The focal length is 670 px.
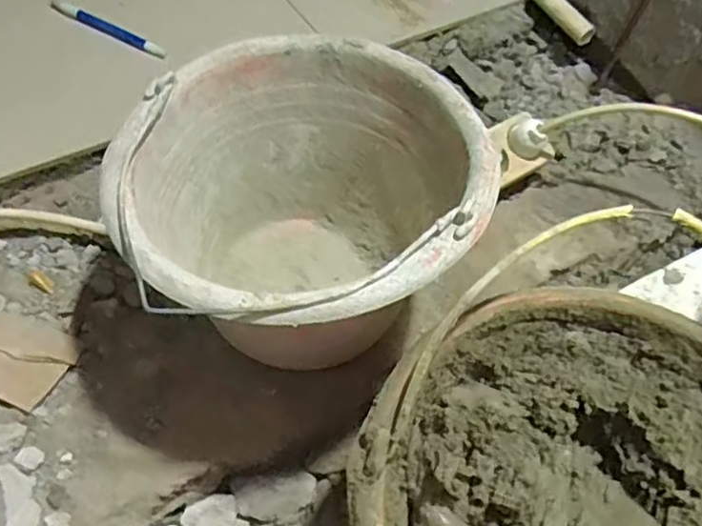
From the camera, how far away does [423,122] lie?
49.6 cm

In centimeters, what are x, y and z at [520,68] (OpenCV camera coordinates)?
(19.1, -22.2, 77.4)

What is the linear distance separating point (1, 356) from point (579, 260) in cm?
50.3

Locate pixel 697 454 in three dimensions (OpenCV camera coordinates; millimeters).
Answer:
(203, 112, 406)

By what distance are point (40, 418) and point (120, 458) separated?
68mm

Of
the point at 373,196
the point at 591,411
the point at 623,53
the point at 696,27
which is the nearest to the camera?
the point at 591,411

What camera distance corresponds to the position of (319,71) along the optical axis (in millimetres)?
524

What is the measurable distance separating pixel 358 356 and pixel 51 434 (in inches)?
9.24

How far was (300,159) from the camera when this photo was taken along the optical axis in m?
0.569

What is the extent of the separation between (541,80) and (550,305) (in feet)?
1.390

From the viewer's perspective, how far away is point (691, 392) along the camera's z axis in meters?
0.426

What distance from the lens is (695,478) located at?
0.400 m

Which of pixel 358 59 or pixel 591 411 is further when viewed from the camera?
pixel 358 59

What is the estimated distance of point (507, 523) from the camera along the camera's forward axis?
38.1cm

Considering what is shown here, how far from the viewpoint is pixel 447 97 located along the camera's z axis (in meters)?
0.476

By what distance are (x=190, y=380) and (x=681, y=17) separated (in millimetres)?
576

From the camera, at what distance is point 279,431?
50.4cm

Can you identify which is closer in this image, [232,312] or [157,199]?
[232,312]

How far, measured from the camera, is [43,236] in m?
0.573

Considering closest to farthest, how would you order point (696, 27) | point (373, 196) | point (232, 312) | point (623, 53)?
1. point (232, 312)
2. point (373, 196)
3. point (696, 27)
4. point (623, 53)

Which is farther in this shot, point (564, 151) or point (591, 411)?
point (564, 151)

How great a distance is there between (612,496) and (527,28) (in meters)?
0.574

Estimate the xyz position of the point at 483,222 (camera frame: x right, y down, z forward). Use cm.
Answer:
(7.8, -2.4, 40.3)
